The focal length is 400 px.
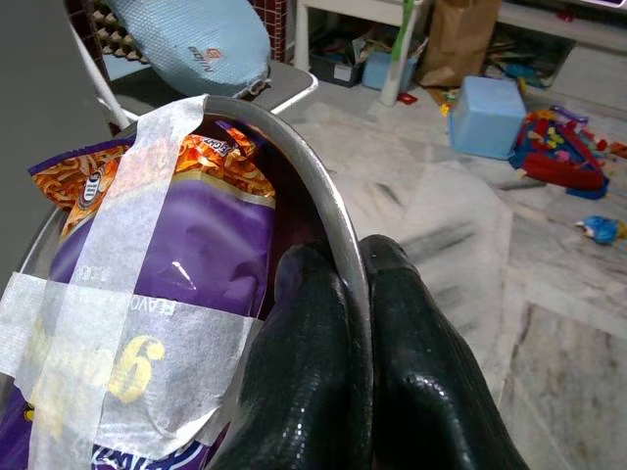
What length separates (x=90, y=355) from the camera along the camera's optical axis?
104 mm

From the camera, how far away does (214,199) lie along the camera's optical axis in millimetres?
110

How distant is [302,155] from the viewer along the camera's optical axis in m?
0.102

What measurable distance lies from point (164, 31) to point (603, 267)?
1279 mm

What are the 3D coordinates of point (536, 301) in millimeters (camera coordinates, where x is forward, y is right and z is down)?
(1044, 590, 184)

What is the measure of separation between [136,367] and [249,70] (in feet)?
2.591

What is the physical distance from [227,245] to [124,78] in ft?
2.946

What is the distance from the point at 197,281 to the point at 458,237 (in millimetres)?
1170

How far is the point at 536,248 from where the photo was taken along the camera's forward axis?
3.853 ft

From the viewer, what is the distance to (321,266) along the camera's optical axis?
0.275 feet

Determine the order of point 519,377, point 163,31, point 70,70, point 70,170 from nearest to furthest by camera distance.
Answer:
point 70,170
point 70,70
point 163,31
point 519,377

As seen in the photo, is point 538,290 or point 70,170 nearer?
point 70,170

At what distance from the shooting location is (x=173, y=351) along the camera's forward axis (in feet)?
0.321

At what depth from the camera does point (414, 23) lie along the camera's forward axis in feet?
4.665

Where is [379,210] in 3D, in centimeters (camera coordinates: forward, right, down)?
(123.3, 20.5, -6.7)

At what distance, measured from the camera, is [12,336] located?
147 millimetres

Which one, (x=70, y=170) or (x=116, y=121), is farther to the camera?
(x=116, y=121)

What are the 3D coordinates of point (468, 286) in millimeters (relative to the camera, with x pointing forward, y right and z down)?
(1059, 415, 147)

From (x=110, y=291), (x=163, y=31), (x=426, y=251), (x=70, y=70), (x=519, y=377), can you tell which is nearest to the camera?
(x=110, y=291)

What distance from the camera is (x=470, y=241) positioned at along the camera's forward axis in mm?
1172

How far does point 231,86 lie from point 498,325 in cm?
83.6

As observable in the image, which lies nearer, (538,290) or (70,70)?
(70,70)
